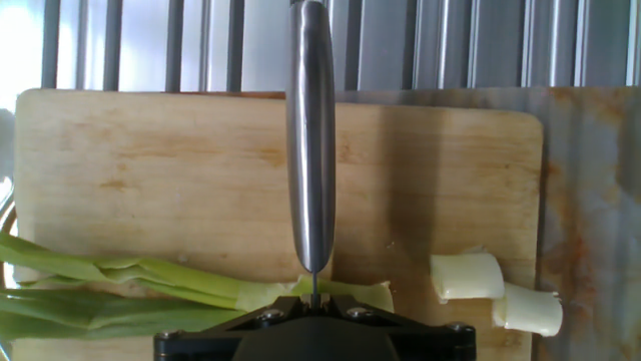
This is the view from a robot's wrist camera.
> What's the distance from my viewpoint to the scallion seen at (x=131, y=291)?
About 283 millimeters.
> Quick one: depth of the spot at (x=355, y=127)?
About 294 millimeters.
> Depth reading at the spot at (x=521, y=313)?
About 285 millimeters.
